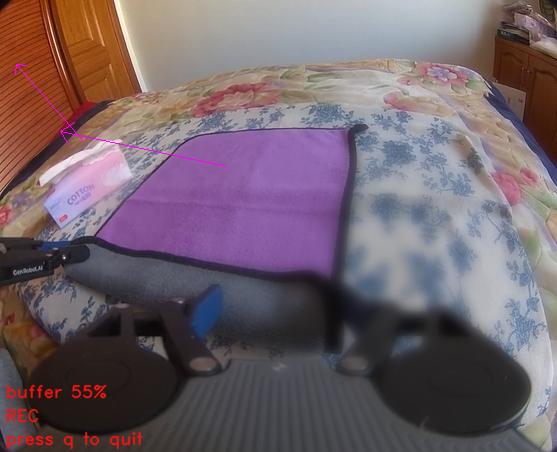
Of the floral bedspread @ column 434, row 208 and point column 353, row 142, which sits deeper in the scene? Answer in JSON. {"result": "point column 353, row 142"}
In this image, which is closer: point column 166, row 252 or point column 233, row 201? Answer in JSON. {"result": "point column 166, row 252"}
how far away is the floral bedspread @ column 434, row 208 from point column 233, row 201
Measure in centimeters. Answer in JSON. {"result_cm": 20.5}
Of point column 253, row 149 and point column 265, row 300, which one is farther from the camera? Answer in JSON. {"result": "point column 253, row 149"}
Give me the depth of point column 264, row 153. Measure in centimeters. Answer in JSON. {"result_cm": 33.5}
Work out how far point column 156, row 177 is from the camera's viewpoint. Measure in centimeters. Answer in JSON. {"result_cm": 33.9}
